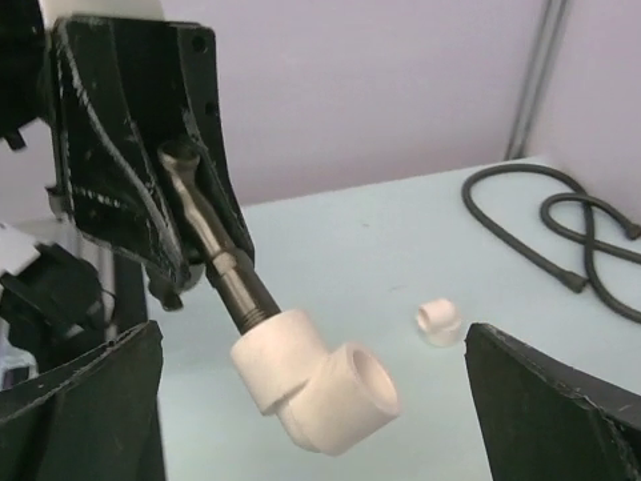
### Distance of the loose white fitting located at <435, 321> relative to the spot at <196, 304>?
29.2 cm

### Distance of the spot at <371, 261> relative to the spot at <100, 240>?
49.1 cm

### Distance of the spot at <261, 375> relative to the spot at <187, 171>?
10.5 cm

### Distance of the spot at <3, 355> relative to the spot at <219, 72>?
45.3 cm

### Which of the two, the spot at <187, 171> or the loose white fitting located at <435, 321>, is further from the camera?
the loose white fitting located at <435, 321>

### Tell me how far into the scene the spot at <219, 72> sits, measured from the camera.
73.9 cm

